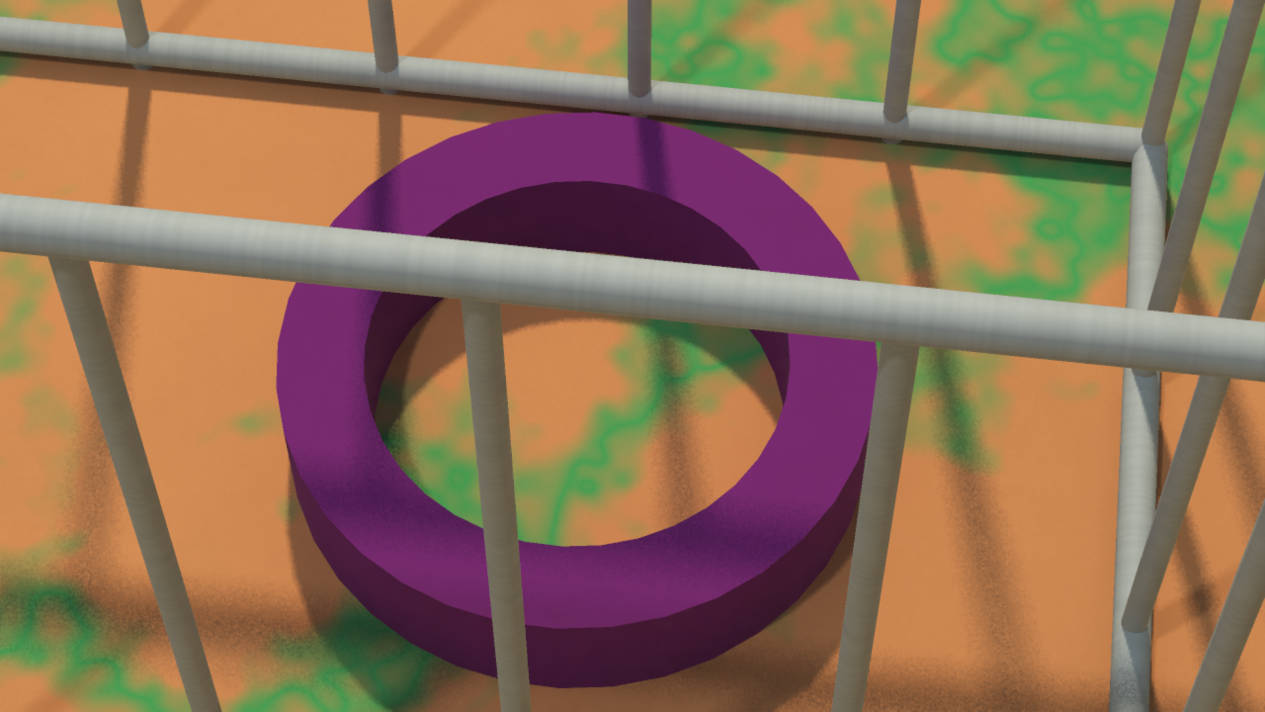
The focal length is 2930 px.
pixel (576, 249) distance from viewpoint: 56.1 centimeters
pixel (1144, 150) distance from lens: 56.5 centimeters
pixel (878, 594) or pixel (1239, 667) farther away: pixel (1239, 667)
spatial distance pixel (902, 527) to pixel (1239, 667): 6.4 centimeters
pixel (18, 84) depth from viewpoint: 58.3 centimeters
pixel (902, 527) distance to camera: 53.1 centimeters
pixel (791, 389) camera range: 51.8 centimeters
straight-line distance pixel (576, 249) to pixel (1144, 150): 11.1 centimeters
